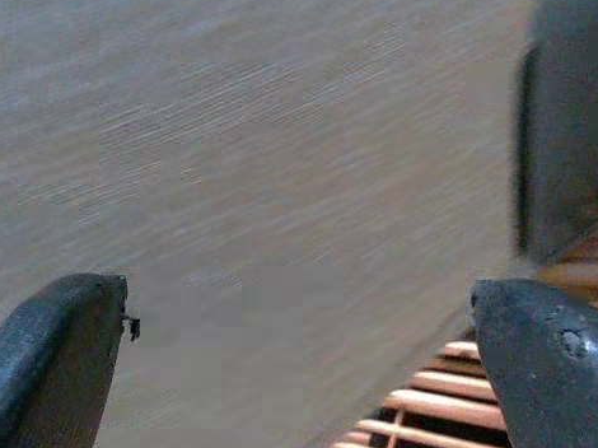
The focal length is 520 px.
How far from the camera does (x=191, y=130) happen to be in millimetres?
140

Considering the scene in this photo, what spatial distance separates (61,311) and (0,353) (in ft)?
0.035

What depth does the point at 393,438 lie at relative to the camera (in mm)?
690

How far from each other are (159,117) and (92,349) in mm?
73

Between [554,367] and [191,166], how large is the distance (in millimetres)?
101

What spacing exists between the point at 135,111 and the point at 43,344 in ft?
0.265

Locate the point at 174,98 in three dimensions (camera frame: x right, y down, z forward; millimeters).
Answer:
(-33, -33, 135)

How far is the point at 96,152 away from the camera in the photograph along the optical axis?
0.420ft

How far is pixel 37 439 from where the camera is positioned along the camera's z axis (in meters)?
0.061

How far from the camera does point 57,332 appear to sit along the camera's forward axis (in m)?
0.068

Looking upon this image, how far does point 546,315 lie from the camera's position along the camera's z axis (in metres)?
0.079

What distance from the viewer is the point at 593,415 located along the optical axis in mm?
67

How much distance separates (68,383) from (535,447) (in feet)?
0.235

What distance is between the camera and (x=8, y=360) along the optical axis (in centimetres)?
6.1

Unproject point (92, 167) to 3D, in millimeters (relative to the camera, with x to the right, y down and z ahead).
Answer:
(-53, -15, 128)

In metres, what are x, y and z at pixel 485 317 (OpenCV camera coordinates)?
(0.035, 0.017, 0.097)

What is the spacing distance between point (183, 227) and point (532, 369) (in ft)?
0.314

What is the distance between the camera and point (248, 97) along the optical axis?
5.76 inches
